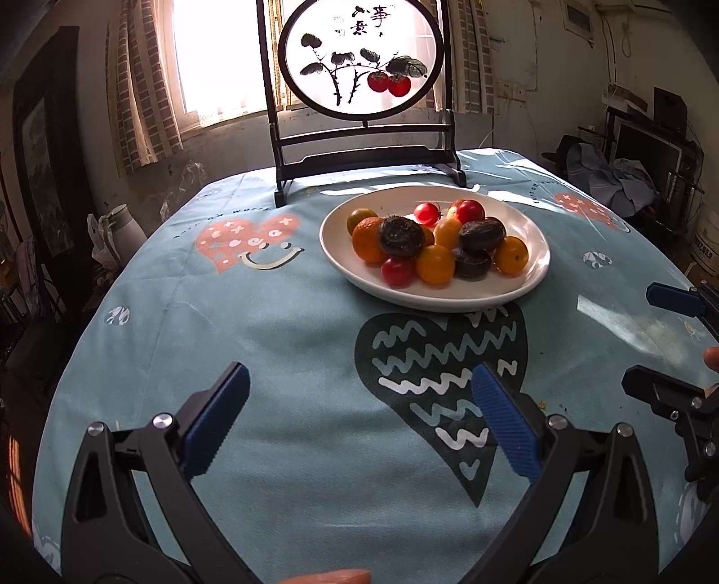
Question: What depth would a depth sensor at the camera report for the persimmon painting @ (361, 58)? Reply in plain English.
Answer: Approximately 37.4 cm.

Question: Could you estimate how far the spot at (474, 283) is from the camera? Reply in plain English.
Answer: 24.9 cm, roughly.

Question: Quick one: depth of the light blue patterned cloth @ (287, 323)? Reply in plain English.
Answer: 23.2 cm.

Question: Give the depth of the spot at (378, 335) relative to the camera. Reply in plain English.
Answer: The spot at (378, 335) sits about 21.3 cm away.

Question: Which is the more distant of the spot at (170, 327) and the spot at (343, 449)? Reply in plain English.
Answer: The spot at (170, 327) sits farther back.

Question: Depth to the spot at (123, 300), please. Reply in plain English.
Answer: The depth is 25.9 cm.

Question: Estimate the camera's range to the spot at (484, 330). Reply in plain English.
Answer: Depth: 20.7 cm.

Question: Say whether the spot at (175, 405) is located less than 9 cm from the camera that shot this. Yes or no?
Answer: no

